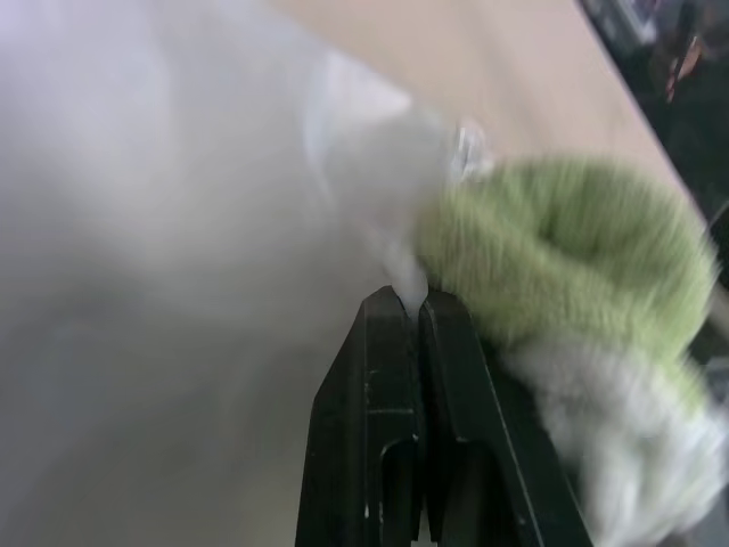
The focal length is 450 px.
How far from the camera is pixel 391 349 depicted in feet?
0.22

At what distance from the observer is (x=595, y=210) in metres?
0.09

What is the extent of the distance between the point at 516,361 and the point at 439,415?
0.02 m

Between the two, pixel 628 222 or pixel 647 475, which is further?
pixel 628 222

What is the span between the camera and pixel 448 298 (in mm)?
79

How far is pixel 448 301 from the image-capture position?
77 mm

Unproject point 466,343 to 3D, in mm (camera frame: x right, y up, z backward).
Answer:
(15, -10, -67)

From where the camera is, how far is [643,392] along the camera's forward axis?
0.06 meters

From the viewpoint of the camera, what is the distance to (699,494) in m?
0.07

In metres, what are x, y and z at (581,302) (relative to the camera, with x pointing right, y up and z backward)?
(0.034, -0.004, -0.070)

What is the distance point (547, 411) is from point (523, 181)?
0.05m

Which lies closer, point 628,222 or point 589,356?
point 589,356

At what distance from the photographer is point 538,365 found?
0.07m

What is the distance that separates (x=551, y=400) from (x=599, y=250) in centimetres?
4.0

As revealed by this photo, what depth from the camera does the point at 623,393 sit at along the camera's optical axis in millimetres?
63

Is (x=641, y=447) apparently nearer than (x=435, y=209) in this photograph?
Yes

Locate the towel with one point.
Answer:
[568,250]
